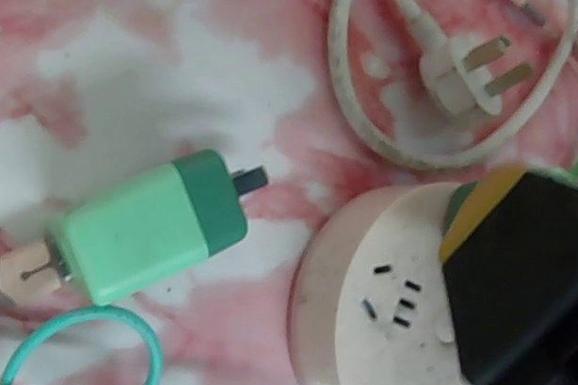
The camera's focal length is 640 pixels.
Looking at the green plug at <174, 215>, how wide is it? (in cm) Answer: Around 2.6 centimetres.
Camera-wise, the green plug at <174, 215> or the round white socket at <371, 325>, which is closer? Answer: The green plug.
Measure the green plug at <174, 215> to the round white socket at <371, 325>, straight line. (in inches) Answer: Around 3.1 inches.
